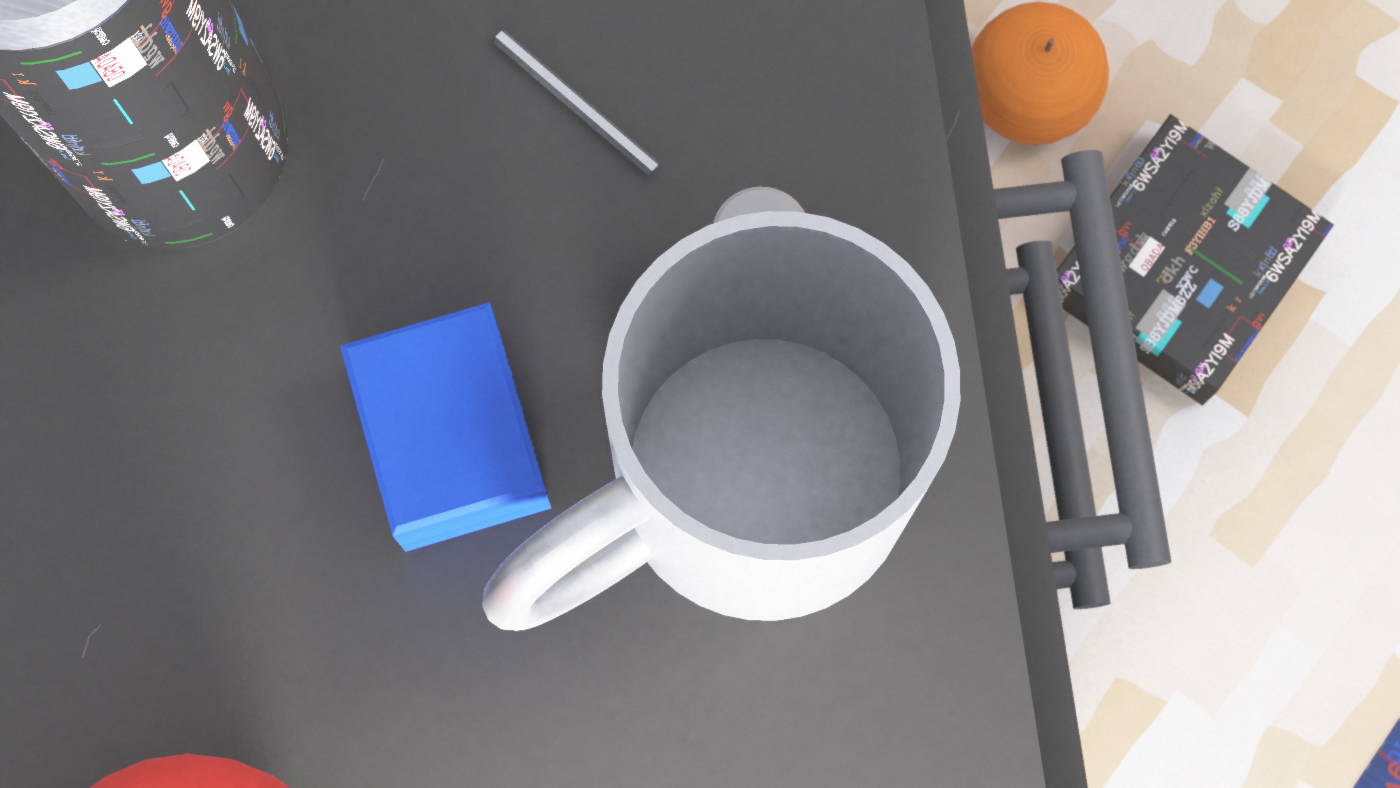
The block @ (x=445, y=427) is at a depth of 49 cm.
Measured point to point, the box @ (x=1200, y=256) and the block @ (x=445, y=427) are 52 cm apart.
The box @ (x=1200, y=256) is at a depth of 93 cm.
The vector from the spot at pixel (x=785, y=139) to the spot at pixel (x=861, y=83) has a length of 2 cm.
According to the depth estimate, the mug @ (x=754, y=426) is 51 cm from the camera.
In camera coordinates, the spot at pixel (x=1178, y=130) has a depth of 94 cm.
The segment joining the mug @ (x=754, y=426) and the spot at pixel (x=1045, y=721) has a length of 10 cm.
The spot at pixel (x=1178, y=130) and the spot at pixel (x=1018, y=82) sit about 8 cm from each other.
